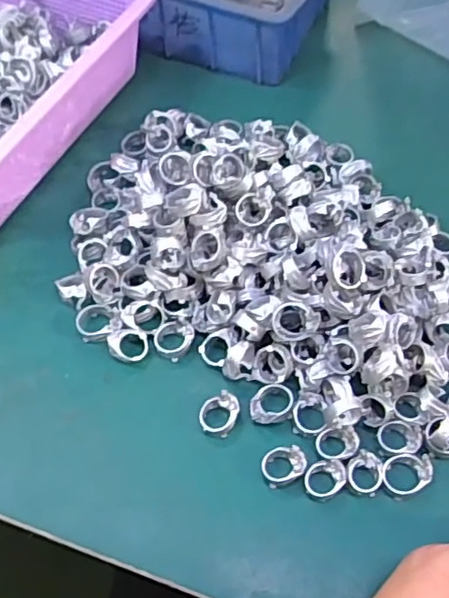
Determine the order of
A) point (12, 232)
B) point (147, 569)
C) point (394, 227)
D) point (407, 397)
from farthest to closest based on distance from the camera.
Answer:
point (12, 232) → point (394, 227) → point (407, 397) → point (147, 569)

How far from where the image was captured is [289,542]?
14.02 inches

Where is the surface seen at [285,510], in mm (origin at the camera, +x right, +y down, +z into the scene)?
(39, 133, 366)

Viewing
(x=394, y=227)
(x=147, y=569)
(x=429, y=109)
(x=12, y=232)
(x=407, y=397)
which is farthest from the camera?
(x=429, y=109)

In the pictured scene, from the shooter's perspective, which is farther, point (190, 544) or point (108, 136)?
point (108, 136)

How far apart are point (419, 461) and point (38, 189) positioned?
0.38 metres

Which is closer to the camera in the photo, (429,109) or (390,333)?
(390,333)

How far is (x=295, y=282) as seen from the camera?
0.41 m

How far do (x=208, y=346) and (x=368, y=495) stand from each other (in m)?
0.15

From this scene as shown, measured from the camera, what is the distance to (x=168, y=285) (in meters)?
0.43

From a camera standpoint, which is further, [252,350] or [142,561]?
[252,350]

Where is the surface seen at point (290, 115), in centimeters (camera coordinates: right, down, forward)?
(6.3, -16.7, 57.7)

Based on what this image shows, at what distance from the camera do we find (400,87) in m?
0.58

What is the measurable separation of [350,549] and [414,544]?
0.130 ft

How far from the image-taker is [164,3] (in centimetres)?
57.2

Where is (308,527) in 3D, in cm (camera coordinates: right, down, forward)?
(5.2, 14.3, 36.0)

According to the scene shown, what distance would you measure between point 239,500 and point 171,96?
0.39m

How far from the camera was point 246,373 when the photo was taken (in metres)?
0.42

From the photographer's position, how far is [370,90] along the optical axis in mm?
580

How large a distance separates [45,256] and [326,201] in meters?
0.22

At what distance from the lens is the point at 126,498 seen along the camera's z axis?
37.2cm

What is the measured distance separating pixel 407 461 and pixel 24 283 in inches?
12.22

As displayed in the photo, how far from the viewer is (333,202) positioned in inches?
17.99
